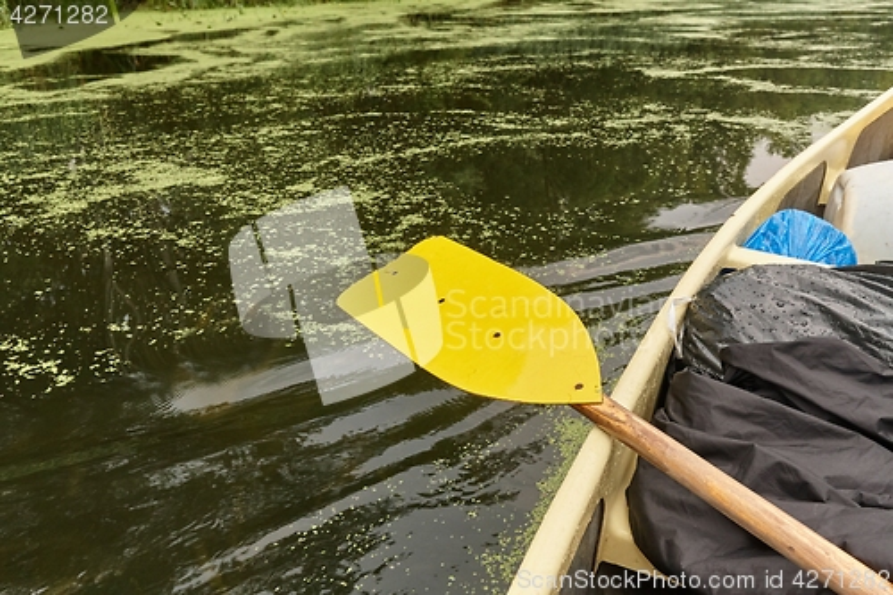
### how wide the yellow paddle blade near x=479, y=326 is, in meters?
0.200 m

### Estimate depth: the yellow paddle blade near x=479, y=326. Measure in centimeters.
133.9 cm

